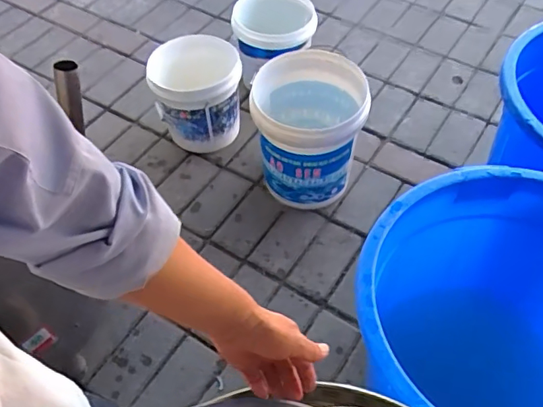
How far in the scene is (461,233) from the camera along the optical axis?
97.7 cm

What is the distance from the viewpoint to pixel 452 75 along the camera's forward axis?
2.052 m

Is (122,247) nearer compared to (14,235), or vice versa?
(14,235)

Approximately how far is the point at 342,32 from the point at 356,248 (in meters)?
1.122

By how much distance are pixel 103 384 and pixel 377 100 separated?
136.7 cm

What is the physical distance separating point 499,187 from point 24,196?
0.841 m

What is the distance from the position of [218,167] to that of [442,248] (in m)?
0.846

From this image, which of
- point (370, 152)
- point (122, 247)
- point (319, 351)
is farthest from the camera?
point (370, 152)

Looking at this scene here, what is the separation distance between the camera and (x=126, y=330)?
127.4 cm

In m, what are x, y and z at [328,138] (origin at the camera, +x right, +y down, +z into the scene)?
(0.147, -0.163, 1.276)

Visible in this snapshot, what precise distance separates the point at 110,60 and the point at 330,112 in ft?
3.117

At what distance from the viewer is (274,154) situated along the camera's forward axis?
4.390 feet

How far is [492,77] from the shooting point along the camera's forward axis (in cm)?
183.8

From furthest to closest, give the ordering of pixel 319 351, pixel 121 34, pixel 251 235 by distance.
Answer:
pixel 121 34 > pixel 251 235 > pixel 319 351

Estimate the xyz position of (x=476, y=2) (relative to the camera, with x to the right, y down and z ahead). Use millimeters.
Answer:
(901, -874, 2203)

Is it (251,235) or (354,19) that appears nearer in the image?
(251,235)

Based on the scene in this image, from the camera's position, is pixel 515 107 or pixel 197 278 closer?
pixel 197 278

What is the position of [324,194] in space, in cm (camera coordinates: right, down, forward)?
(15.9, -2.5, 146.0)

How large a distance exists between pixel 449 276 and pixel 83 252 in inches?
32.23

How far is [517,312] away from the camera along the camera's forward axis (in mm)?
987

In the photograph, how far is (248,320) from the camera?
18.54 inches

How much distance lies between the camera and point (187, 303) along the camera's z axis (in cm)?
46.0

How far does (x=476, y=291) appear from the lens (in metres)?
1.001
